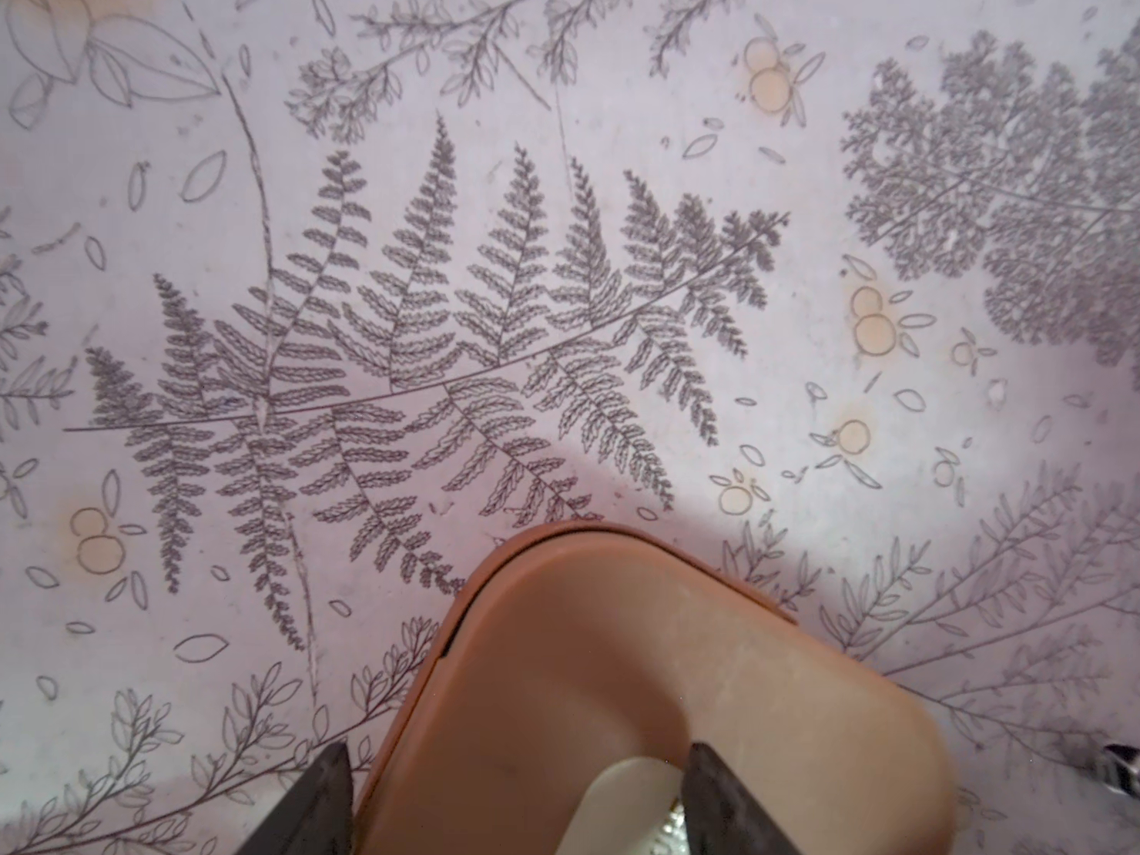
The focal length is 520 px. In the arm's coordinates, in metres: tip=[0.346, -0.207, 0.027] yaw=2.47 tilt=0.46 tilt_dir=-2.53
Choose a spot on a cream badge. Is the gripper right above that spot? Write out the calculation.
Cream badge: at (628, 800)
Going straight down, the gripper lands at: (516, 715)
Gap right in the picture ≈ 0.015 m
Gap up in the picture ≈ -0.001 m
Picture right, in the arm's axes = (cos(yaw), sin(yaw)) = (cos(2.47), sin(2.47)) = (-0.783, 0.622)
Picture up, in the arm's axes = (-sin(yaw), cos(yaw)) = (-0.622, -0.783)
Move = gap right × picture right + gap up × picture up = 0.015 × (-0.783, 0.622) + (-0.001) × (-0.622, -0.783) = (-0.011, 0.010) m
Goal = tip + move = (0.346, -0.207) + (-0.011, 0.010) = (0.335, -0.197) m
Length of the move = √((-0.011)² + 0.010²) = 0.015 m
Lined up (within 0.02 m)? 0.015 < 0.02, so yes
